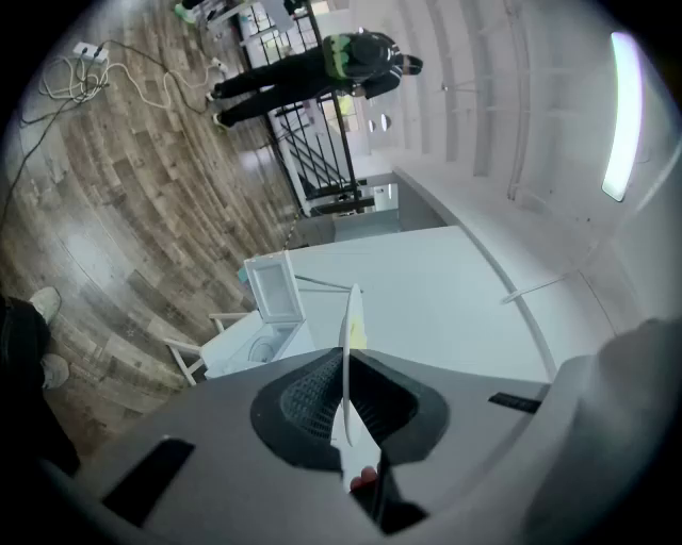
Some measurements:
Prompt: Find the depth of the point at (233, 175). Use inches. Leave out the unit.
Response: 45.9

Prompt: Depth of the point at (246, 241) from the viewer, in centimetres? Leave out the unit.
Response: 132.3

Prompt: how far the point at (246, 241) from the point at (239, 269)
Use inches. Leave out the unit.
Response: 11.5

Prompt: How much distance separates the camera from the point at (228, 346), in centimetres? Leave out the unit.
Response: 56.2

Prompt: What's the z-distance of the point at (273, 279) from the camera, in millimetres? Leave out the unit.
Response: 737

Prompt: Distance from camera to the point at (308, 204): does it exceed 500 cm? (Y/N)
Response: N.

